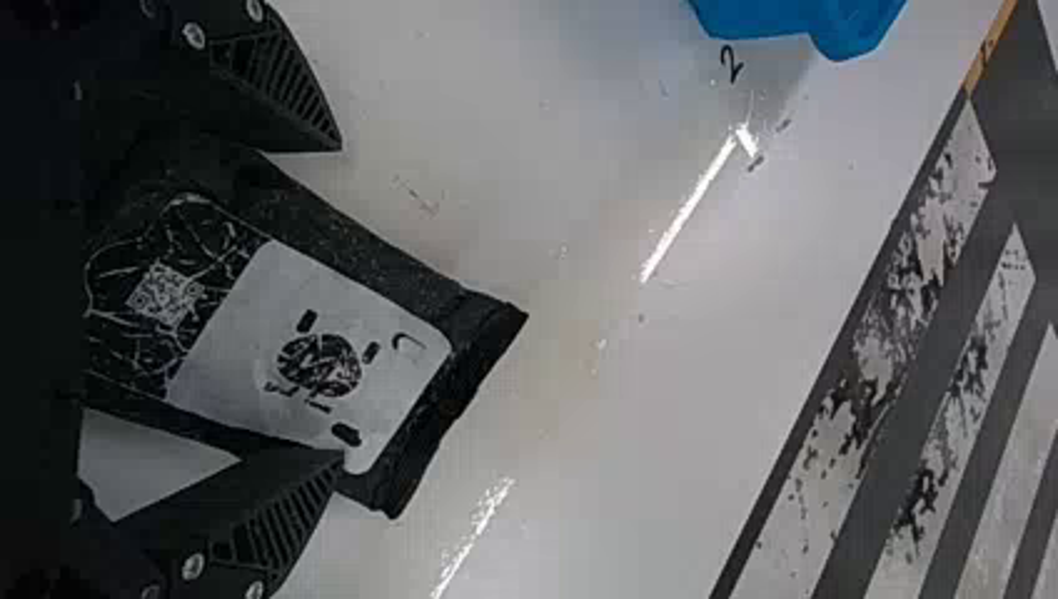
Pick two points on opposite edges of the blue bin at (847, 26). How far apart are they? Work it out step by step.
Physical span: about 8.0 cm
Opposite edges: (707, 29), (887, 29)
Span in the image = 887 - 707 = 180 px
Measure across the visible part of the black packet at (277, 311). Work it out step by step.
Physical span: about 8.0 cm
Opposite edges: (200, 441), (338, 212)
Span in the image = sqrt((338 - 200)^2 + (441 - 212)^2) = 267 px
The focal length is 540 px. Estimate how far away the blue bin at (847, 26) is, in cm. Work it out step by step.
Depth = focal length * physical span / span in the image = 540 * 8.0 / 180 = 24.0 cm
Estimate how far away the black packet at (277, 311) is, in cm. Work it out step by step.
Depth = focal length * physical span / span in the image = 540 * 8.0 / 267 = 16.2 cm
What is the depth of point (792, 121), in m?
0.33
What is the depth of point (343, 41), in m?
0.19
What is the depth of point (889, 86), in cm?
39.0
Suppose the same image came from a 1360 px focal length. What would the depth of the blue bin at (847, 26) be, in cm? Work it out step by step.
Depth = focal length * physical span / span in the image = 1360 * 8.0 / 180 = 60.4 cm
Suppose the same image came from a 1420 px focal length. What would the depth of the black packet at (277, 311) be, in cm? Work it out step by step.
Depth = focal length * physical span / span in the image = 1420 * 8.0 / 267 = 42.5 cm
